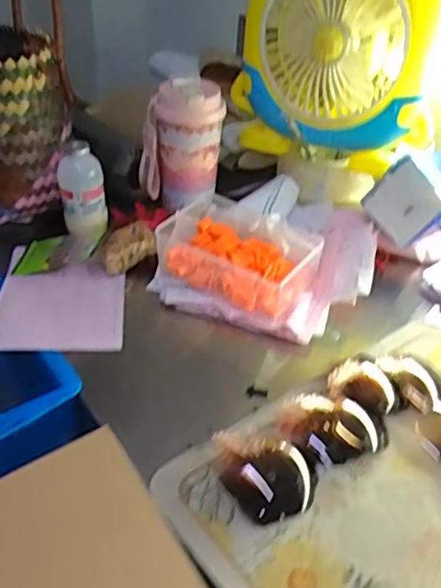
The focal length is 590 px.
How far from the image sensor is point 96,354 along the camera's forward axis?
24.61 inches

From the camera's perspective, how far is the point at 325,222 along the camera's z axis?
0.812 m

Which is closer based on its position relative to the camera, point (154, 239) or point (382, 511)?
point (382, 511)

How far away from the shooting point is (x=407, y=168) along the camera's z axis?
28.68 inches

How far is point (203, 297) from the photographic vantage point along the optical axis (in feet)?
2.233

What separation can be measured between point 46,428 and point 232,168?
53.0 cm

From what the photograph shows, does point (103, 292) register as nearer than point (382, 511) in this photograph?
No

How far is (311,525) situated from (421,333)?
291 mm

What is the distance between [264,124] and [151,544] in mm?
581

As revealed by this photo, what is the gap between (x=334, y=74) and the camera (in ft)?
2.531

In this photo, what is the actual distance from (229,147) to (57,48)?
10.71 inches

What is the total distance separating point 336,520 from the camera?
47.4cm

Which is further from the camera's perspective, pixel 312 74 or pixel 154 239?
pixel 312 74

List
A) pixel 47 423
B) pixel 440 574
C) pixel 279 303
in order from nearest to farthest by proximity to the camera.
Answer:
1. pixel 440 574
2. pixel 47 423
3. pixel 279 303

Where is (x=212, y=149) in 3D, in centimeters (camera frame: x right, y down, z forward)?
(-1.0, -18.3, 76.1)

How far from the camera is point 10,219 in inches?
30.53

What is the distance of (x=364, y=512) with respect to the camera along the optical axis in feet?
1.580

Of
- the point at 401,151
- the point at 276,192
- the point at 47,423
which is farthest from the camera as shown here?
the point at 276,192

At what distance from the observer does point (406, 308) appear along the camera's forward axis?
2.624 feet

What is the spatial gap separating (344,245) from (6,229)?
0.440 meters

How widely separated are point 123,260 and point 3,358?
18.8 centimetres

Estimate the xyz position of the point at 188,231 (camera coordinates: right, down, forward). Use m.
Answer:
(-0.042, -0.082, 0.787)

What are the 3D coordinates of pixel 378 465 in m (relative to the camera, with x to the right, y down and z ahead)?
(0.141, 0.152, 0.517)
